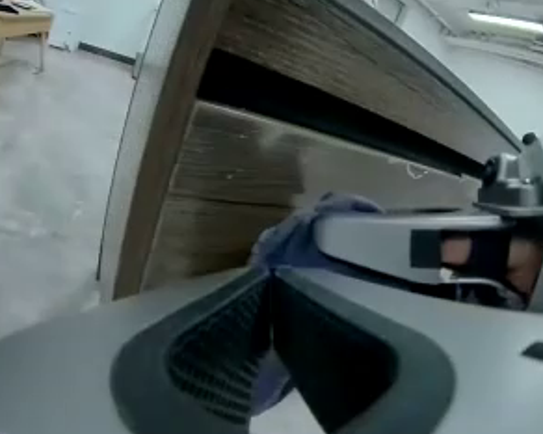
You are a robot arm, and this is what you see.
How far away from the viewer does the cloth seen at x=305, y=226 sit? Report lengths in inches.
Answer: about 7.1 in
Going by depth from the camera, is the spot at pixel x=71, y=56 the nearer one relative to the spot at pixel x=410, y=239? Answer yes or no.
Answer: no
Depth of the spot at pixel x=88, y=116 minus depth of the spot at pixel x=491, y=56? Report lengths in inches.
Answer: about -85.0 in
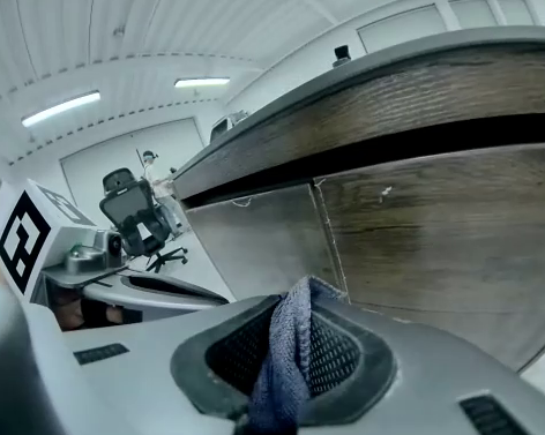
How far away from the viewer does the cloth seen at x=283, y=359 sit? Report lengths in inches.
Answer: about 3.1 in
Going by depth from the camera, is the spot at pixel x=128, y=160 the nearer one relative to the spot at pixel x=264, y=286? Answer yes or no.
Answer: no
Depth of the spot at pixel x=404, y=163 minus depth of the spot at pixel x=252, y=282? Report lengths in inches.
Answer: about -11.0 in
